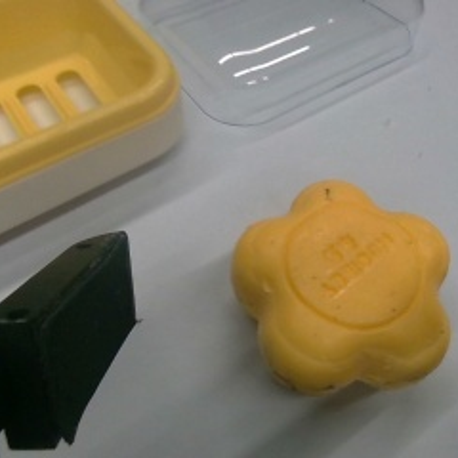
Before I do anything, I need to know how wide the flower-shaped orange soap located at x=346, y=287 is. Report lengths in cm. 5.7 cm
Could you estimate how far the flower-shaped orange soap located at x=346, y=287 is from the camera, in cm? 10.8 cm
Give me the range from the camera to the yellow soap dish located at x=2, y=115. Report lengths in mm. 172 mm
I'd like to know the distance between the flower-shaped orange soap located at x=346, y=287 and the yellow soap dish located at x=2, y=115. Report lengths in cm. 15.8 cm
